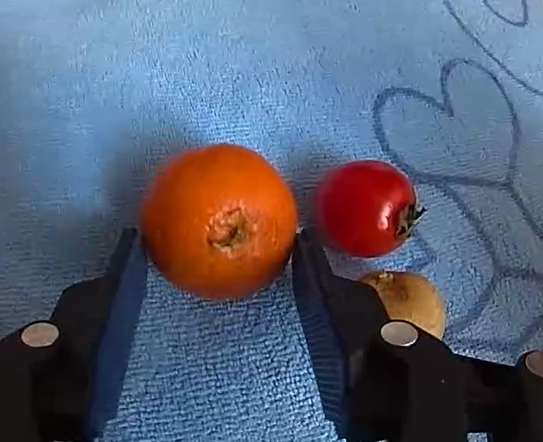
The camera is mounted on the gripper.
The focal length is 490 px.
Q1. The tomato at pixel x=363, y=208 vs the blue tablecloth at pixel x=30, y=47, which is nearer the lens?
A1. The tomato is closer.

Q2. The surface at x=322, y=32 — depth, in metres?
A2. Roughly 0.19 meters.

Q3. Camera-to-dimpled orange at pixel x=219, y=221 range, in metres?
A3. Roughly 0.11 meters from the viewpoint.

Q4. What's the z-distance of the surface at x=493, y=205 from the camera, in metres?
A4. It's roughly 0.16 meters from the lens.

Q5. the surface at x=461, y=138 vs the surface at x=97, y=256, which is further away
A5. Looks like the surface at x=461, y=138.

